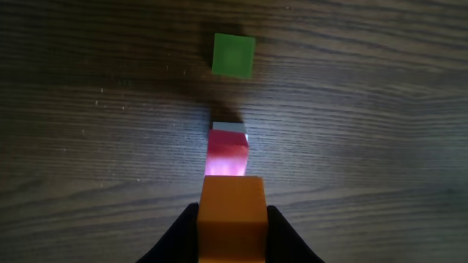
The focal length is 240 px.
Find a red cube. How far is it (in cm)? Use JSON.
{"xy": [228, 155], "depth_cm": 14.7}
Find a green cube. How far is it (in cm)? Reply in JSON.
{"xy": [234, 54], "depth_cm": 15.2}
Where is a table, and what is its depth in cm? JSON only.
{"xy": [380, 109], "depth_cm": 19.8}
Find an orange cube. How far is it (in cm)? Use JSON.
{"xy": [232, 196], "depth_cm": 9.2}
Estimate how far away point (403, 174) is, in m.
0.220
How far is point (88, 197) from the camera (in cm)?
20.9
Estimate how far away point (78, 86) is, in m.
0.178
